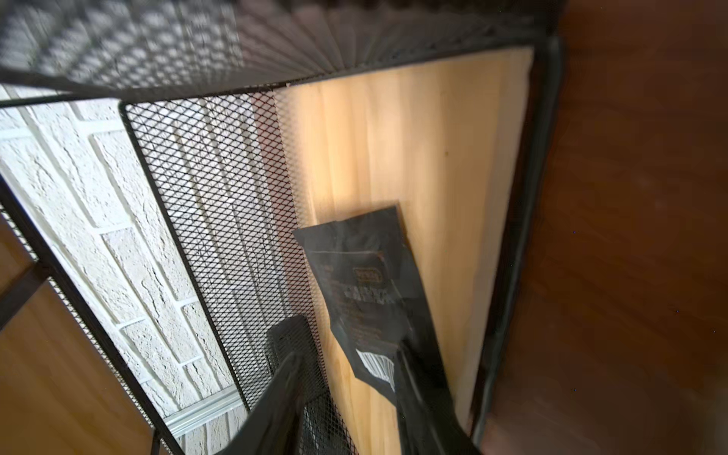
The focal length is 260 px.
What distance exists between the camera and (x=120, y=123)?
34.4cm

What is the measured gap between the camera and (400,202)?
0.08m

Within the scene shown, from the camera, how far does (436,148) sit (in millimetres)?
64

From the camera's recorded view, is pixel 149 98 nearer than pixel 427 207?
No

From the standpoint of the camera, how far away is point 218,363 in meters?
0.57

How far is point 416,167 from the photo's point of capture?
7.1 cm

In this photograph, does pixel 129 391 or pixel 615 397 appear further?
pixel 129 391

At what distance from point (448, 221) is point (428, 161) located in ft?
0.05

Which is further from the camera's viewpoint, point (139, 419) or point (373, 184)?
point (139, 419)

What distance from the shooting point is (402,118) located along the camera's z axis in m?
0.07

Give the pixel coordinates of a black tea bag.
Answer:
(362, 275)

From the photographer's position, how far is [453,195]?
6.4 cm

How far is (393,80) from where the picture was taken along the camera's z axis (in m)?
0.07

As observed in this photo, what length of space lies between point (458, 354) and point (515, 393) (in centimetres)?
1.6

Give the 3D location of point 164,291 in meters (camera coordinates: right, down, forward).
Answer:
(-0.338, 0.111, 0.454)

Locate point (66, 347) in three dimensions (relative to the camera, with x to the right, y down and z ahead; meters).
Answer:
(-0.161, 0.064, 0.143)

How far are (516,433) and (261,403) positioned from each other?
74 millimetres

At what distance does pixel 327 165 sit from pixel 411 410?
0.09m
